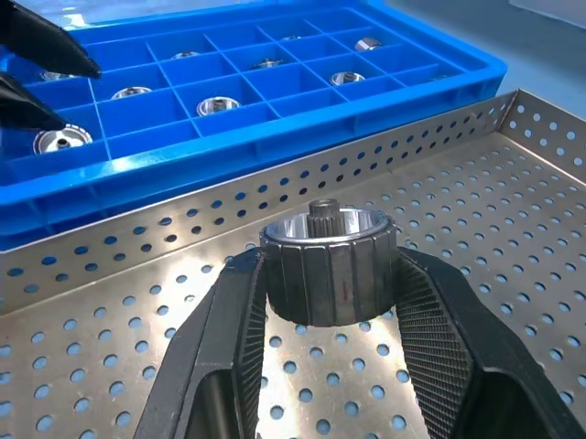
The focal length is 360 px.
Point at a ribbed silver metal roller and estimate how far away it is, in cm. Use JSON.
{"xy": [330, 266], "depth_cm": 8.1}
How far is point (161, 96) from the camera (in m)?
0.301
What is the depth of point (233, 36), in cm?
44.2
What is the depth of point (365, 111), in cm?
25.3
